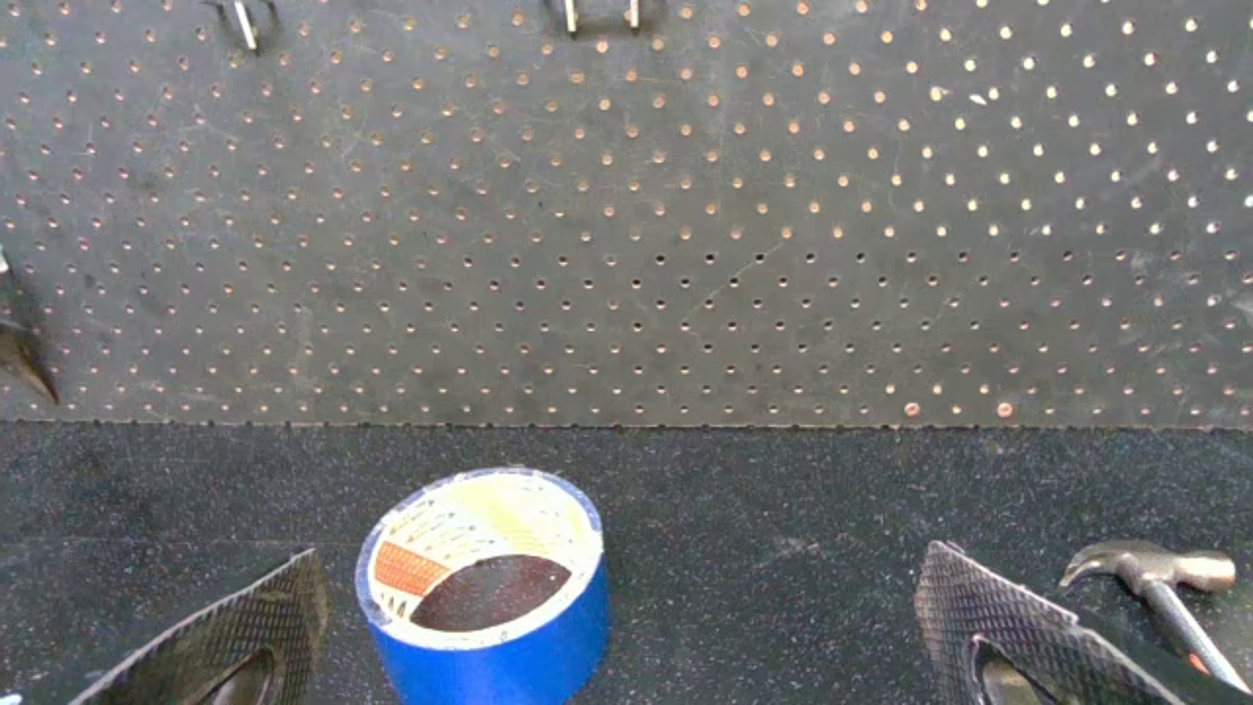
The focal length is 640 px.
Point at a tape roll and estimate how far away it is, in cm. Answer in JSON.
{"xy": [480, 564], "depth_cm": 29.6}
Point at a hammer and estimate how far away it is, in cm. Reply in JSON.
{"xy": [1150, 568], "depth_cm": 26.0}
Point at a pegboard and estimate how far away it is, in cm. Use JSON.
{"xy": [811, 212], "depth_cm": 31.5}
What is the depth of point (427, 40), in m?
0.296
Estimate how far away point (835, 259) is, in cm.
32.4
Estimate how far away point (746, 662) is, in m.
0.246
